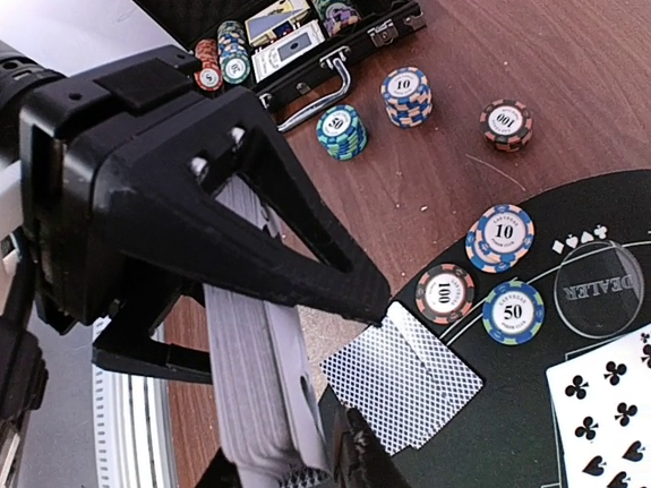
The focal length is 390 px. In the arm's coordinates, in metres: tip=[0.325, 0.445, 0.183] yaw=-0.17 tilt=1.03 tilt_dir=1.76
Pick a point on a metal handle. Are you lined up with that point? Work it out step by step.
Metal handle: pixel (335, 60)
Going straight down, the gripper lands at: (429, 412)
Error right in the picture ~ -0.029 m
Error up in the picture ~ 0.315 m
Picture right, in the arm's axes = (cos(yaw), sin(yaw)) = (cos(-0.17), sin(-0.17)) = (0.986, -0.169)
Picture up, in the arm's axes = (-sin(yaw), cos(yaw)) = (0.169, 0.986)
Move = error right * picture right + error up * picture up = -0.029 * (0.986, -0.169) + 0.315 * (0.169, 0.986) = (0.025, 0.315) m
New position = tip + move = (0.325, 0.445) + (0.025, 0.315) = (0.350, 0.760) m
Distance to move = sqrt(0.025**2 + 0.315**2) = 0.316 m
Lined up (within 0.02 m)? 0.316 >= 0.02, so no
